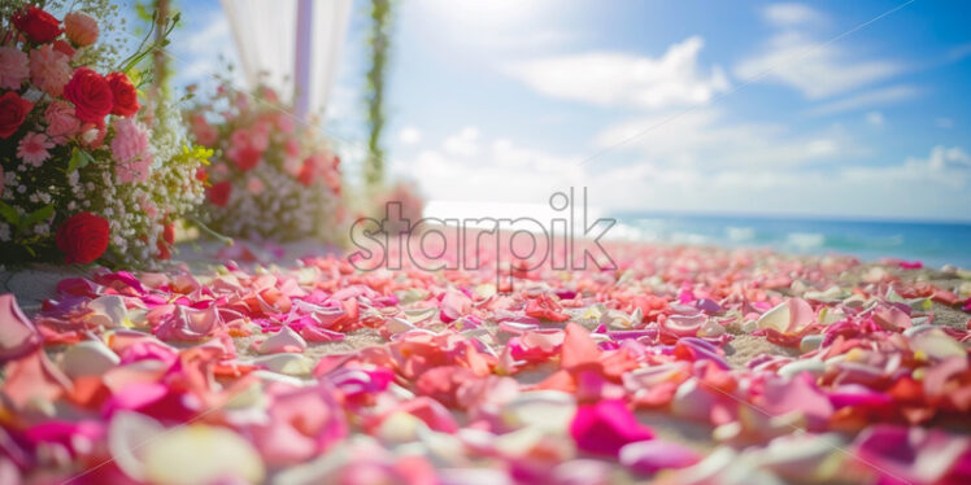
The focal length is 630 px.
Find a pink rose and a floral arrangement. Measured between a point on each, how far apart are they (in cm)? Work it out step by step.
Pink rose: pixel (130, 151), depth ≈ 99.0 cm
Floral arrangement: pixel (266, 169), depth ≈ 171.6 cm
Gap in the image plane ≈ 6.7 cm
Depth gap = 171.6 - 99.0 = 72.6 cm
Distance = √(gap in the image plane² + depth gap²) = √(6.7² + 72.6²) = 72.9 cm
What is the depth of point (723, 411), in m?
0.625
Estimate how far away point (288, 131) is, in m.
1.751
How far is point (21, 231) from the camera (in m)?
0.913
